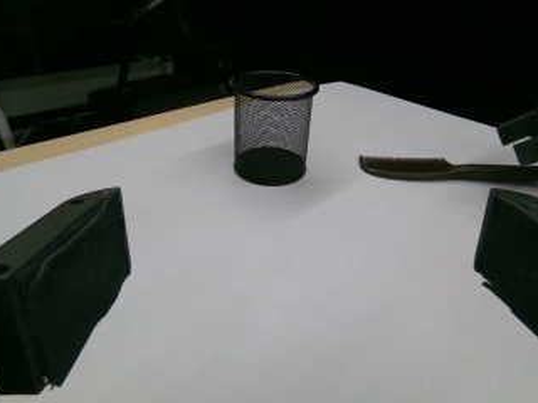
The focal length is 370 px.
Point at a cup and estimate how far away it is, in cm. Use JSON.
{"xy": [258, 145], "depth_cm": 36.7}
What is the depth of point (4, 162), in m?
0.42
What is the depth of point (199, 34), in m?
1.13
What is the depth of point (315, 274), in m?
0.29
